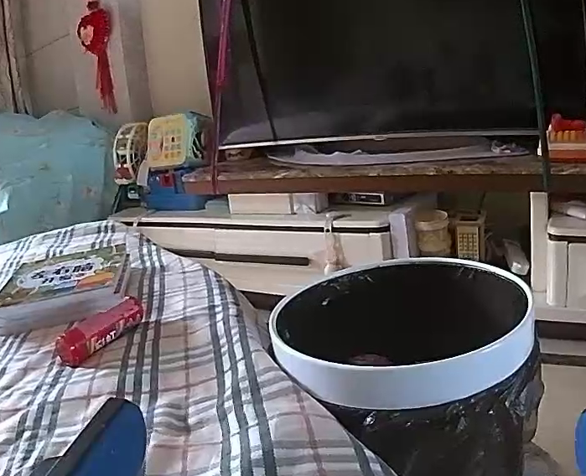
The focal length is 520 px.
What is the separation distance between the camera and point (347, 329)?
1.470 feet

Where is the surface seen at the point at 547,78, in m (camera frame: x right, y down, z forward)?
(0.650, -0.423, 1.178)

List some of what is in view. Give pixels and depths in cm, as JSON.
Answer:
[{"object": "white-rimmed bin", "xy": [403, 341], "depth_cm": 45.7}]

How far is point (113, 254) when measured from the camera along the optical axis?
63.0 centimetres

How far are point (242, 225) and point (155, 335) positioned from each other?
1031 millimetres

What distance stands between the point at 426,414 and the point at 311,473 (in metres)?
0.091

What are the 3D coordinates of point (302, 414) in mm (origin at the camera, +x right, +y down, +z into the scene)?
(4, 102, 288)

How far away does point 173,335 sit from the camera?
1.406 ft

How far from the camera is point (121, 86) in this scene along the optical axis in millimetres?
1918

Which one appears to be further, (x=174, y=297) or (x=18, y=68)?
(x=18, y=68)

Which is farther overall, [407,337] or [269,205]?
[269,205]

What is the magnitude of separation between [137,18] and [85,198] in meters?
0.749

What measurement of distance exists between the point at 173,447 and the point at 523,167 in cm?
104.5

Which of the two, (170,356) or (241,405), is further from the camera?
(170,356)

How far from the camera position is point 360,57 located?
138.8 centimetres

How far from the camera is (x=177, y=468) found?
0.854 feet

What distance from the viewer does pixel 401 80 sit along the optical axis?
4.451 ft

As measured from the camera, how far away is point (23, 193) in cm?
161.9
